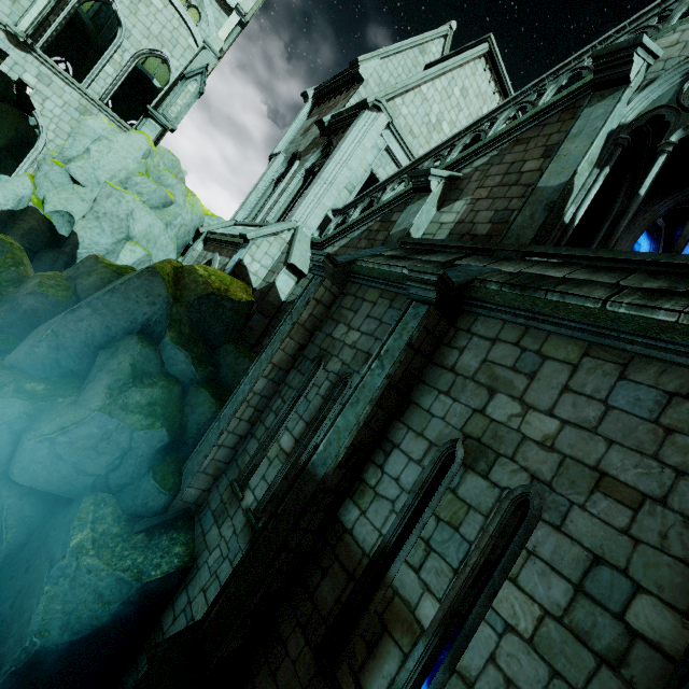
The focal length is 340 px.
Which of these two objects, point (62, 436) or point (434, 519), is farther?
point (62, 436)

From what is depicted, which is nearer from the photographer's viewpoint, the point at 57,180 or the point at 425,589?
the point at 425,589

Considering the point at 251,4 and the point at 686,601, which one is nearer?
the point at 686,601

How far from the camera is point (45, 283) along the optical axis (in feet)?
27.4

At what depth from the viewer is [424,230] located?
8.55 m

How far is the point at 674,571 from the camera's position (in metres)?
2.75

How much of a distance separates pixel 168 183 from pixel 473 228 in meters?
14.9

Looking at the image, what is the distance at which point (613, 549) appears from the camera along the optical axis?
3.03m

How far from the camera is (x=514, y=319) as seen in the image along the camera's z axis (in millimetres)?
4648

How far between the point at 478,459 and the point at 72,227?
58.0ft

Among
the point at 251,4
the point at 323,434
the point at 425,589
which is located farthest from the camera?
the point at 251,4

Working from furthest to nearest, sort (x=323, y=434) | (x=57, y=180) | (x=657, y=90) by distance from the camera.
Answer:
(x=57, y=180) → (x=657, y=90) → (x=323, y=434)

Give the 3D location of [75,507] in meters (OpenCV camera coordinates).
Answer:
(-5.05, 3.07, 6.48)

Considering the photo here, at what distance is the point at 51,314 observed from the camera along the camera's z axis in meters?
8.02

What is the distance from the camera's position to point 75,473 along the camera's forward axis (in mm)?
6484

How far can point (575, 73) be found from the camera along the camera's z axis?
7645 millimetres

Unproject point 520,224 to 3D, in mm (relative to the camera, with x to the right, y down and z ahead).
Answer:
(3145, -2145, 6156)

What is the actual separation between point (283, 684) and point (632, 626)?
4.01 m

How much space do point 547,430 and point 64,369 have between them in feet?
29.4

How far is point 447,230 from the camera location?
315 inches

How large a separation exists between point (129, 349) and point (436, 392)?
6.43 m

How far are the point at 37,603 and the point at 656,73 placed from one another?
13523mm

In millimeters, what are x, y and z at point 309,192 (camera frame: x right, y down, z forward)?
(-1228, -5348, 12094)
